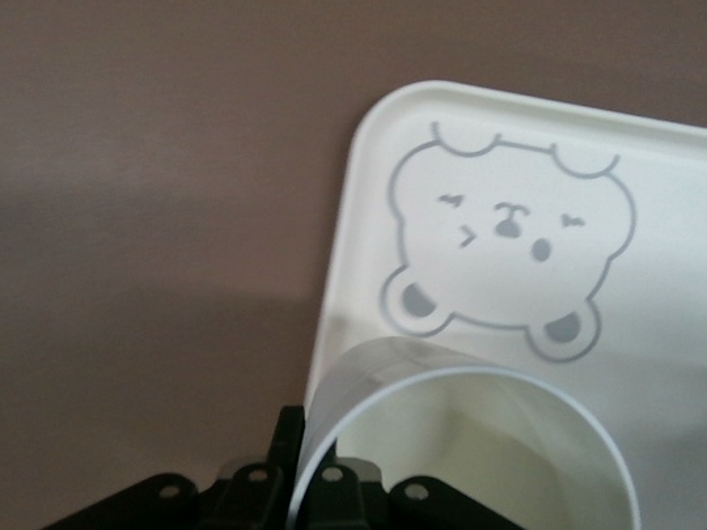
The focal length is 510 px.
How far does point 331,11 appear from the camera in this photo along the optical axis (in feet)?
0.693

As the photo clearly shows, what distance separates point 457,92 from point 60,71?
16.9 cm

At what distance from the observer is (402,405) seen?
0.656ft

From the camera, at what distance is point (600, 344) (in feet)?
0.713

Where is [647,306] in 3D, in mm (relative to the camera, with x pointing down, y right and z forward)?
(18, 124, 216)

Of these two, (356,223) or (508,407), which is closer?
(508,407)

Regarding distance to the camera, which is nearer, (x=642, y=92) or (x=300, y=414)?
(x=300, y=414)

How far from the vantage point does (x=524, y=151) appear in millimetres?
212

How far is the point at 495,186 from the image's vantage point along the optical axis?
212 mm

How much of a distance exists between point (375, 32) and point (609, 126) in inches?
4.10

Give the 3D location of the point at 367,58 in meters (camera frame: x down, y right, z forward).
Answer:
(-0.087, 0.006, 0.212)

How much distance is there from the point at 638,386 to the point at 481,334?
71 millimetres

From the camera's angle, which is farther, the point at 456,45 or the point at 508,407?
the point at 456,45

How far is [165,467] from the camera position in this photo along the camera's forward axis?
0.734ft

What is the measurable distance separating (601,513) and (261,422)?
5.43 inches

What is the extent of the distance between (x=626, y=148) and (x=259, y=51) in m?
0.158

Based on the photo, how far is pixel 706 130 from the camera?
20.6 cm

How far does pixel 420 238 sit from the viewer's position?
0.702 feet

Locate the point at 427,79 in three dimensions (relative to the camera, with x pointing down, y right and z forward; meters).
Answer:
(-0.078, 0.031, 0.213)

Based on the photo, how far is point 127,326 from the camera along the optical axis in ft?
0.721

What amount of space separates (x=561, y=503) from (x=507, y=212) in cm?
11.2
